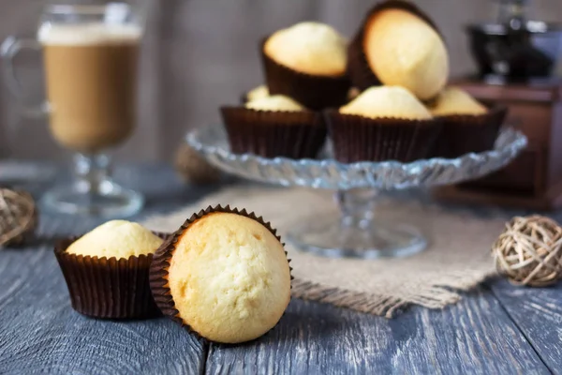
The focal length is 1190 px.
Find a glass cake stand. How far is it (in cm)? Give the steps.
Position in the image: (355, 190)
Endpoints: (186, 140), (504, 165)
Apparent span = sqrt((504 - 186)**2 + (165 - 140)**2) = 319 px
Physical span ~ 19.9 cm
Distance = focal length * physical span / apparent span = 1190 * 19.9 / 319 = 74.2 cm
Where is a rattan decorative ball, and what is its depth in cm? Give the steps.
Position in the image: (195, 167)
Endpoints: (176, 152), (214, 182)
Apparent span = sqrt((214 - 176)**2 + (182 - 152)**2) = 48 px
Physical span ~ 3.9 cm
Distance = focal length * physical span / apparent span = 1190 * 3.9 / 48 = 96.7 cm
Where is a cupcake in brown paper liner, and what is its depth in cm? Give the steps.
Position in the image: (223, 275)
Endpoints: (155, 256), (288, 295)
Apparent span = sqrt((288 - 155)**2 + (295 - 256)**2) = 139 px
Physical span ~ 6.9 cm
Distance = focal length * physical span / apparent span = 1190 * 6.9 / 139 = 59.1 cm
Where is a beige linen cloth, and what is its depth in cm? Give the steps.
Position in the image: (369, 277)
Endpoints: (150, 217), (493, 271)
Apparent span = sqrt((493 - 150)**2 + (271 - 217)**2) = 347 px
Physical span ~ 21.2 cm
Distance = focal length * physical span / apparent span = 1190 * 21.2 / 347 = 72.7 cm
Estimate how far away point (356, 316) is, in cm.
64.4
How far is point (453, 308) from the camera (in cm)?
65.9
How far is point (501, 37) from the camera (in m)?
0.880
